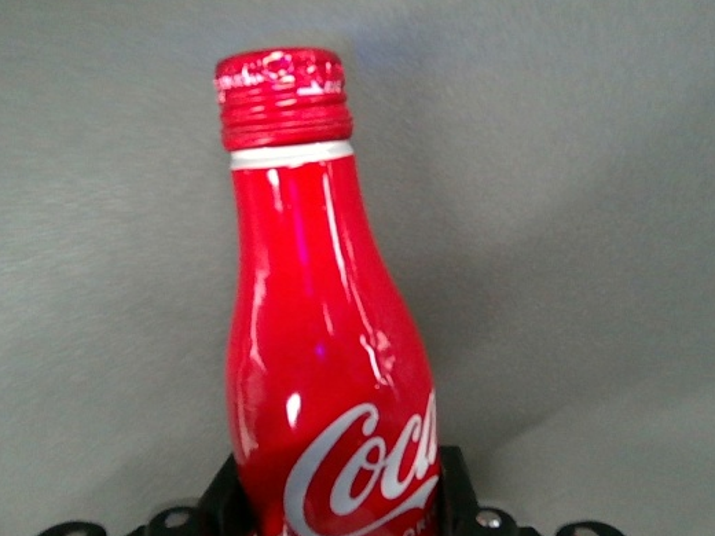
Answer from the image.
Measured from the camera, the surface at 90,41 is 5.5 in away.
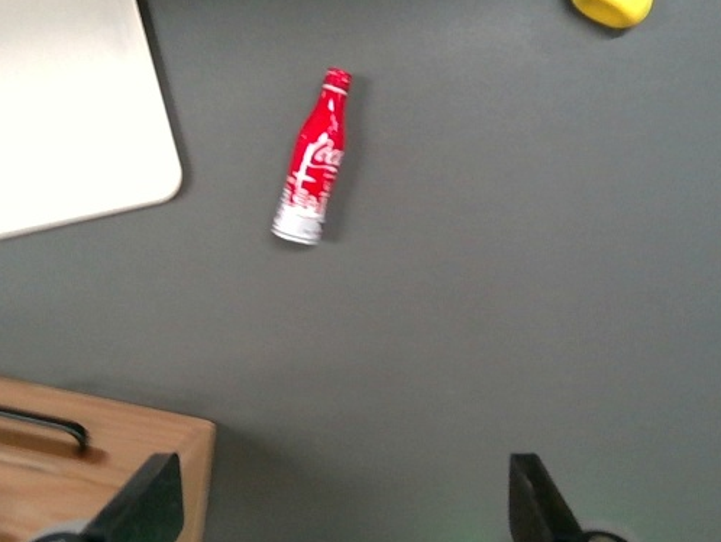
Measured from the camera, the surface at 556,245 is 24.9 in away.
